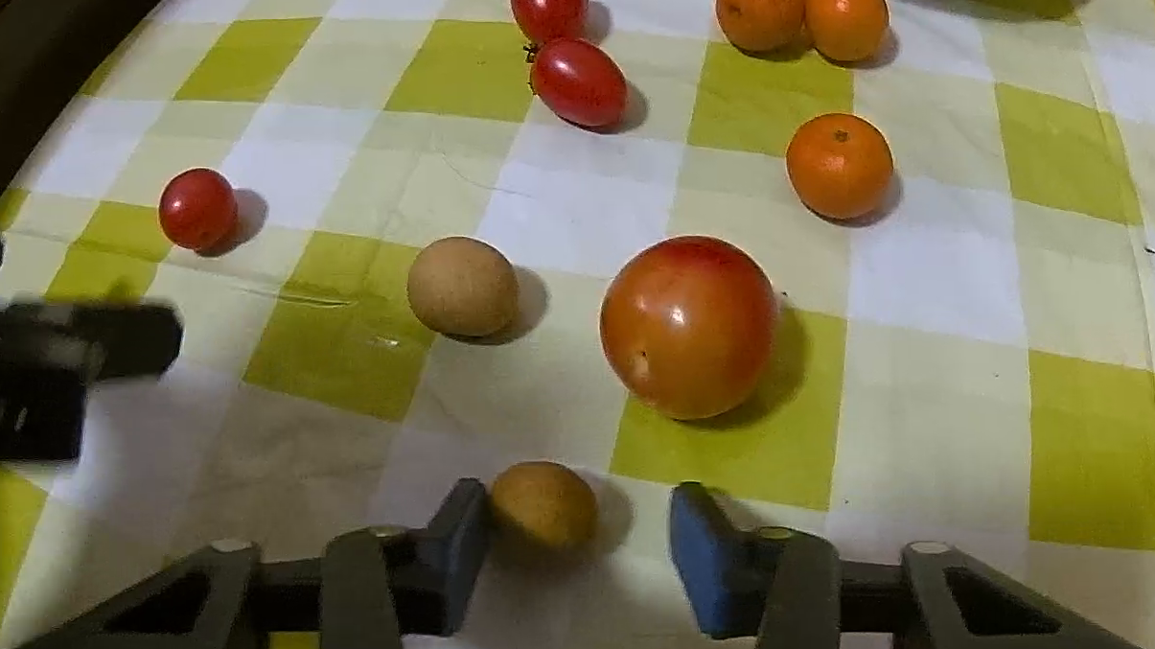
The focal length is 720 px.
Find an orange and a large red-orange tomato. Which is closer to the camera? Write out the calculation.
Orange: at (838, 157), depth ≈ 19.4 cm
Large red-orange tomato: at (689, 317), depth ≈ 15.7 cm
Compare the depths: 15.7 < 19.4
Closer to the camera: large red-orange tomato
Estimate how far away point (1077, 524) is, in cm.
15.2
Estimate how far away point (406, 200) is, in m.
0.23
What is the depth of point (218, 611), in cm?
6.9
